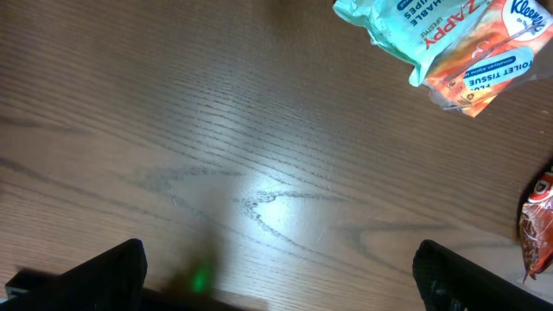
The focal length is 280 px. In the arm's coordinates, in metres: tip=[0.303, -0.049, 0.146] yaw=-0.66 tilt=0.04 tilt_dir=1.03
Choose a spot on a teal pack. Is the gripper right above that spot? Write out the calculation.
Teal pack: pixel (416, 27)
Where the gripper would land: (279, 119)
Gap right in the picture ≈ 0.083 m
Gap up in the picture ≈ 0.074 m
Picture right, in the arm's axes = (cos(yaw), sin(yaw)) = (cos(-0.66), sin(-0.66)) = (0.790, -0.613)
Picture up, in the arm's axes = (-sin(yaw), cos(yaw)) = (0.613, 0.790)
Move = gap right × picture right + gap up × picture up = 0.083 × (0.790, -0.613) + 0.074 × (0.613, 0.790) = (0.111, 0.008) m
New position = tip + move = (0.303, -0.049) + (0.111, 0.008) = (0.414, -0.041) m
Length of the move = √(0.111² + 0.008²) = 0.111 m
Lined up (within 0.02 m)? 0.111 ≥ 0.02, so no
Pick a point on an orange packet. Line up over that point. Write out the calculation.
Orange packet: pixel (490, 59)
Where the gripper would land: (279, 119)
Gap right in the picture ≈ 0.139 m
Gap up in the picture ≈ 0.054 m
Picture right, in the arm's axes = (cos(yaw), sin(yaw)) = (cos(-0.66), sin(-0.66)) = (0.790, -0.613)
Picture up, in the arm's axes = (-sin(yaw), cos(yaw)) = (0.613, 0.790)
Move = gap right × picture right + gap up × picture up = 0.139 × (0.790, -0.613) + 0.054 × (0.613, 0.790) = (0.143, -0.043) m
New position = tip + move = (0.303, -0.049) + (0.143, -0.043) = (0.446, -0.092) m
Length of the move = √(0.143² + (-0.043)²) = 0.149 m
Lined up before moving (within 0.02 m)? 0.149 ≥ 0.02, so no
